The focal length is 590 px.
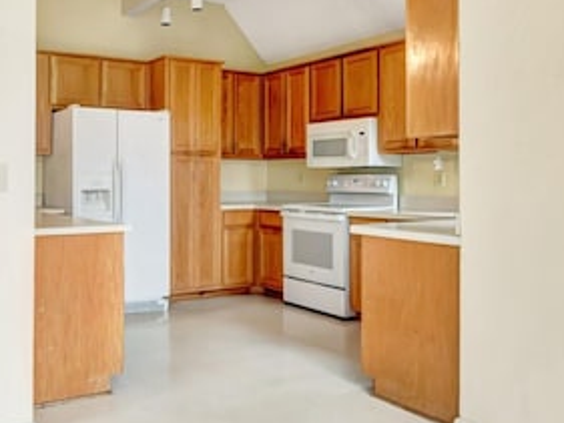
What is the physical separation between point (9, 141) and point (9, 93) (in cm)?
20

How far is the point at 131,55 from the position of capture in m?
5.50

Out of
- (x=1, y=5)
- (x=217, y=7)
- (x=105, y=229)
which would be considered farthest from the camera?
(x=217, y=7)

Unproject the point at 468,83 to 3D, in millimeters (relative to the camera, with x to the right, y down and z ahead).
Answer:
(772, -559, 2759)

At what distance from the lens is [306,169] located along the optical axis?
241 inches

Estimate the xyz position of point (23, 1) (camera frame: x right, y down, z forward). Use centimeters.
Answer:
(-106, -87, 226)

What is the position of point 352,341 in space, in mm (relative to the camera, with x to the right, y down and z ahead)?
(440, 886, 4246)

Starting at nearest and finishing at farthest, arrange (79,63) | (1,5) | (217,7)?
(1,5), (79,63), (217,7)

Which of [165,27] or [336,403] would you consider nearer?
[336,403]

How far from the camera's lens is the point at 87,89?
506 cm

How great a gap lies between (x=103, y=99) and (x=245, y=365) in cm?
287

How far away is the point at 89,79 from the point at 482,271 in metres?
3.75

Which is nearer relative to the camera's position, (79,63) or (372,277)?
(372,277)

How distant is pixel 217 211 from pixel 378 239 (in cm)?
261

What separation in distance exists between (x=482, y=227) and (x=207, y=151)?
3225mm

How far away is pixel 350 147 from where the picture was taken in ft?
16.9

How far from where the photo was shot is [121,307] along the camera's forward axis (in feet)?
9.87

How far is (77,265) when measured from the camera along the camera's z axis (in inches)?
111

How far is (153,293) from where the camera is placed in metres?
4.84

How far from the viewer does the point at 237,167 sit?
6278 millimetres

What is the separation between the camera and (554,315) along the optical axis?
2510mm

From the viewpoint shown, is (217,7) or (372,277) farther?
(217,7)

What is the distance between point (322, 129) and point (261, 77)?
1106mm
